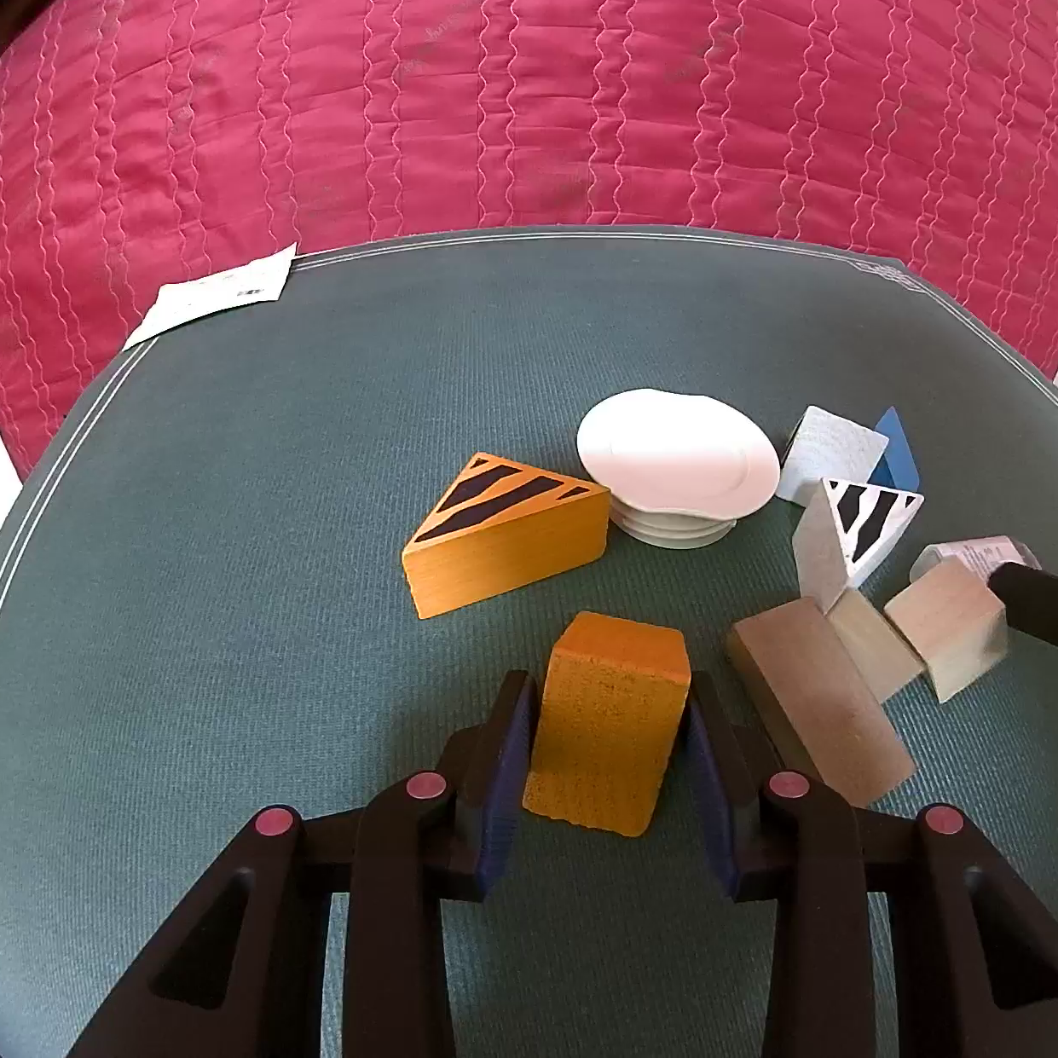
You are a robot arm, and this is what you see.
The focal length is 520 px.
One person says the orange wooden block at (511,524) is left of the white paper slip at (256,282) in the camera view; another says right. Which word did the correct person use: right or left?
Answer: right
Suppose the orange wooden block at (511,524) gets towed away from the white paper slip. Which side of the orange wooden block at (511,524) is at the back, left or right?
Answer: left
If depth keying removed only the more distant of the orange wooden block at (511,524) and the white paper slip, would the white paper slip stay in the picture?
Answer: no
